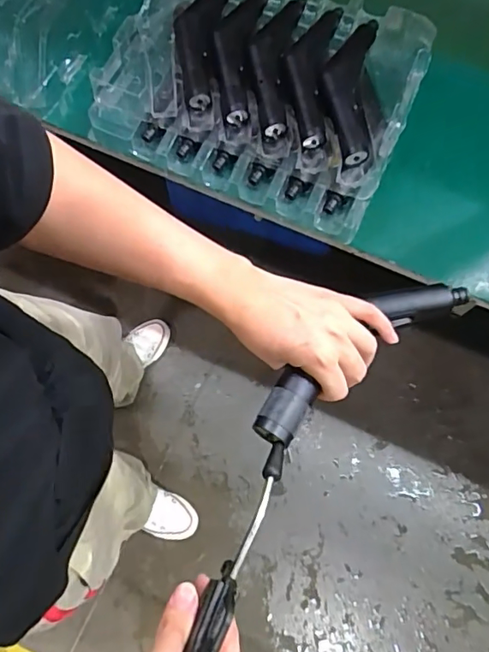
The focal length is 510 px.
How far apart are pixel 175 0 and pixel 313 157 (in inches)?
12.48

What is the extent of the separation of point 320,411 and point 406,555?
1.192 feet

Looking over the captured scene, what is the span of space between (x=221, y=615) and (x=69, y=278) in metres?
1.121

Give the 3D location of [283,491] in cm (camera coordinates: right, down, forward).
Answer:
(8.9, 38.5, 122.9)

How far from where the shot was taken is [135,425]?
49.67 inches

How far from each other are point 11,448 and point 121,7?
2.232 ft

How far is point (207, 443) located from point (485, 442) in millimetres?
665

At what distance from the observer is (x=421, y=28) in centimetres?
67.0

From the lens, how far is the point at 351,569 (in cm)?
118.0

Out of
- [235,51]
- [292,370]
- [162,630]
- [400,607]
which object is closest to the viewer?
[162,630]

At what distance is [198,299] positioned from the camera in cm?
39.2

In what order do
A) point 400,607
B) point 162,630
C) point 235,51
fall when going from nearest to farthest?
1. point 162,630
2. point 235,51
3. point 400,607

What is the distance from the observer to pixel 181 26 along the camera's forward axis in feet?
2.204

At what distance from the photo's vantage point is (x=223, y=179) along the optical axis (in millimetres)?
676

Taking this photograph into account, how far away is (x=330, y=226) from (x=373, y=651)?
3.129ft

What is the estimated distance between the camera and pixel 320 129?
0.628 metres

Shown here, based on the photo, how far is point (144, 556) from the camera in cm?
117.9

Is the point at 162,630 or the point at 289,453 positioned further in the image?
the point at 289,453

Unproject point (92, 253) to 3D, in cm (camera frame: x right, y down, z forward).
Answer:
(-10.6, -5.1, 35.2)

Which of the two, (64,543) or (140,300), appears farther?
(140,300)

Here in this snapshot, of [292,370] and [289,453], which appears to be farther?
[289,453]

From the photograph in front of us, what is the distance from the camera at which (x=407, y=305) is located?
1.483 ft

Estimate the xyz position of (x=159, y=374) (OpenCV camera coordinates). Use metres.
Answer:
(-0.216, 0.120, 1.308)
